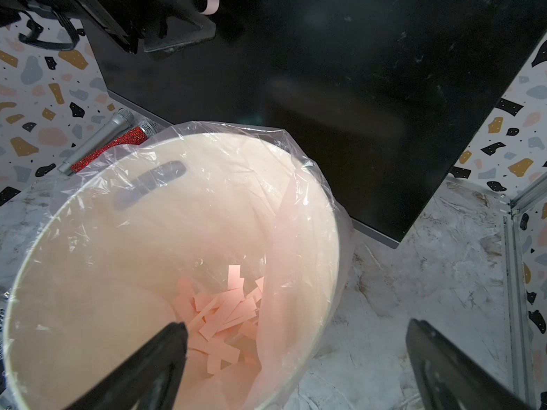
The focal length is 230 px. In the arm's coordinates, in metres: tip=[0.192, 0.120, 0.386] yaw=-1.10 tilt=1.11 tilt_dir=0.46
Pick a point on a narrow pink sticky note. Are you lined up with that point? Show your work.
Narrow pink sticky note: pixel (182, 304)
Spot straight below the gripper: (296, 356)
Error right in the image ≈ -0.161 m
Error up in the image ≈ 0.071 m
Image right, in the arm's axes = (cos(yaw), sin(yaw)) = (cos(-1.10), sin(-1.10)) = (0.454, -0.891)
Image up, in the arm's axes = (-sin(yaw), cos(yaw)) = (0.891, 0.454)
Move = error right × image right + error up × image up = -0.161 × (0.454, -0.891) + 0.071 × (0.891, 0.454) = (-0.010, 0.176) m
Target = tip + move = (0.192, 0.120) + (-0.010, 0.176) = (0.182, 0.296) m
Length of the move = √((-0.010)² + 0.176²) = 0.176 m
Lined up (within 0.02 m)? 0.176 ≥ 0.02, so no
